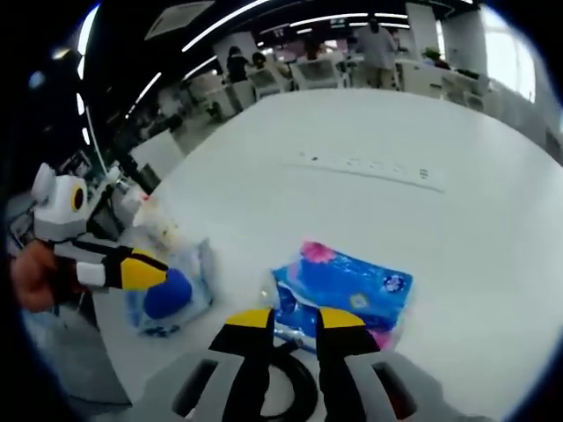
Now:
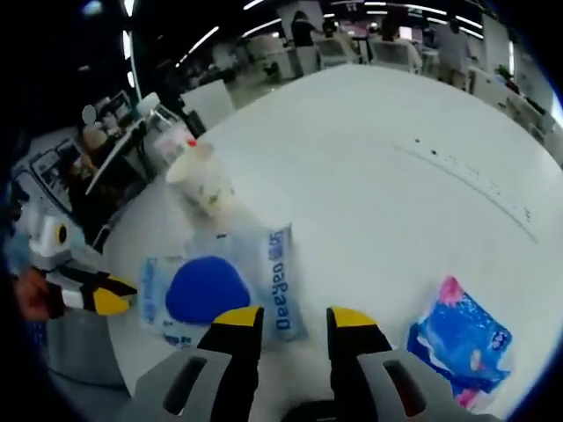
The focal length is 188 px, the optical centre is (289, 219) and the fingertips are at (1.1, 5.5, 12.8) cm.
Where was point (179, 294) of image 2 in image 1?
[153, 301]
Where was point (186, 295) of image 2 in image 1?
[157, 300]
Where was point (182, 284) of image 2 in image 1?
[154, 293]
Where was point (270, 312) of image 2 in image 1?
[202, 294]
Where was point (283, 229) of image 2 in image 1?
[202, 241]
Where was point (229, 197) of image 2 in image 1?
[174, 230]
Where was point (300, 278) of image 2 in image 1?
[217, 270]
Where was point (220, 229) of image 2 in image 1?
[172, 251]
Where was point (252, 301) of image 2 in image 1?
[193, 291]
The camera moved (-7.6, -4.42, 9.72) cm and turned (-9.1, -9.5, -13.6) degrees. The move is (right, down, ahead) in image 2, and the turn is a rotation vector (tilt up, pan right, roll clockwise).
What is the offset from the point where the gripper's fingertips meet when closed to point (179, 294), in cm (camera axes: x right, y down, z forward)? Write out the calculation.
Match in image 1: (153, 301)
Lens distortion: large, but it mostly cancels out here
Without the rotation = (153, 301) rotated by (9.1, 9.5, 13.6) degrees = (190, 236)
Parallax in y = 236 - 294 = -58 px
Pixels from centre = 236 - 219 = 17 px
Depth = (focal length * move down - pixels from centre * move ahead) / parallax = (188 * (-4.42) - 17 * 9.72) / (-58) = (-830.96 - 165.24) / (-58) = -996.2 / (-58) = 17.2 cm
Right of the camera: about -12.3 cm
Down from the camera: about 8.4 cm
Offset = (right, down, depth) - fingertips = (-12.3, 8.4, 17.2) - (1.1, 5.5, 12.8) = (-13.4, 2.9, 4.4) cm
If I closed now, would that point be between the fingertips? no
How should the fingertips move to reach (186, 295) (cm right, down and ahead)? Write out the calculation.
Match in image 1: (157, 300)
Lens distortion: large, but it mostly cancels out here
Without the rotation = (157, 300) rotated by (9.1, 9.5, 13.6) degrees = (193, 236)
Parallax in y = 236 - 295 = -59 px
Pixels from centre = 236 - 219 = 17 px
Depth = (focal length * move down - pixels from centre * move ahead) / parallax = (188 * (-4.42) - 17 * 9.72) / (-59) = (-830.96 - 165.24) / (-59) = -996.2 / (-59) = 16.9 cm
Right of the camera: about -11.1 cm
Down from the camera: about 8.2 cm
Offset = (right, down, depth) - fingertips = (-11.1, 8.2, 16.9) - (1.1, 5.5, 12.8) = (-12.2, 2.7, 4.1) cm
If I closed now, would that point be between the fingertips? no
